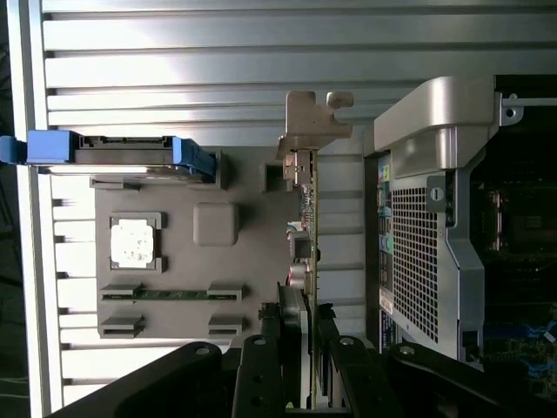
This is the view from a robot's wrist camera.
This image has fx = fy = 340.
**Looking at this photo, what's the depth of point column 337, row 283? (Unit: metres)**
About 0.378 m.

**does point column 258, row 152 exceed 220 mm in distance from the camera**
Yes.

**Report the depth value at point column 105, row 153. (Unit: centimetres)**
About 21.6 cm.

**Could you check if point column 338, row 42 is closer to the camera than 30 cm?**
No.

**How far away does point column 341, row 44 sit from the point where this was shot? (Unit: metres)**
About 0.369 m.

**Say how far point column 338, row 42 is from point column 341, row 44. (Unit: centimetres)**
About 0.5 cm.

